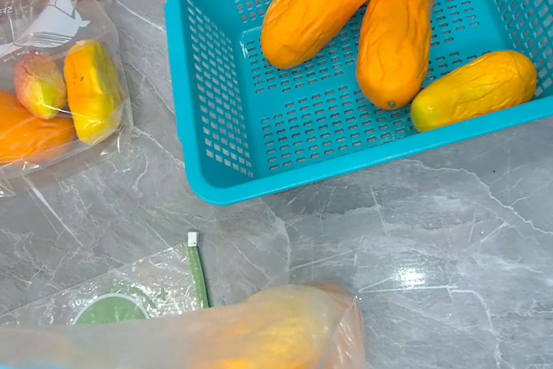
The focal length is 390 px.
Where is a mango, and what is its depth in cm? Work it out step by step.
Pixel: (40, 83)
Edges: (21, 57), (57, 112)
Size in the image = √((57 − 21)² + (112 − 57)²) = 66 px
Actual size ≈ 7.5 cm
Depth = focal length × actual size ÷ size in the image = 390 × 7.5 ÷ 66 = 44.3 cm
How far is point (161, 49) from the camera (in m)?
0.496
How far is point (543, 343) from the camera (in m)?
0.332
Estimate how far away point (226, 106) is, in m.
0.398
